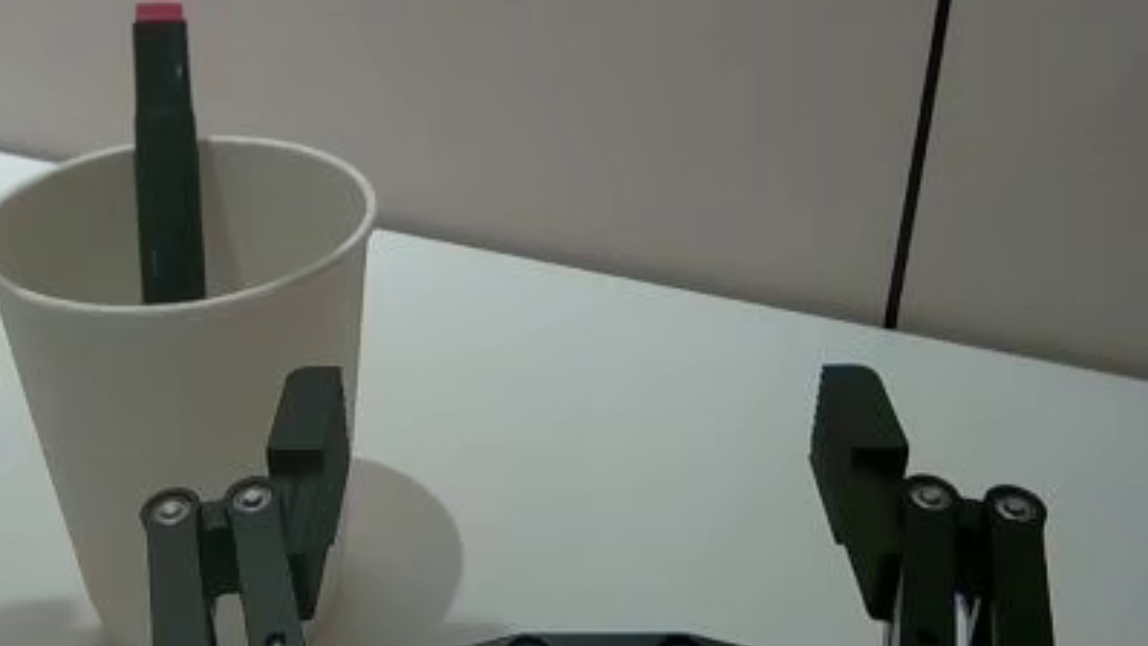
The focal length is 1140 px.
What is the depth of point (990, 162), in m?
0.396
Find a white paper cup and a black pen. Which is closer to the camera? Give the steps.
White paper cup: at (148, 399), depth ≈ 22.4 cm
Black pen: at (168, 203), depth ≈ 27.6 cm
Comparison: 22.4 < 27.6
Closer to the camera: white paper cup
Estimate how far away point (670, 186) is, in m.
0.447
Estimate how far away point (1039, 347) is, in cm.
41.6
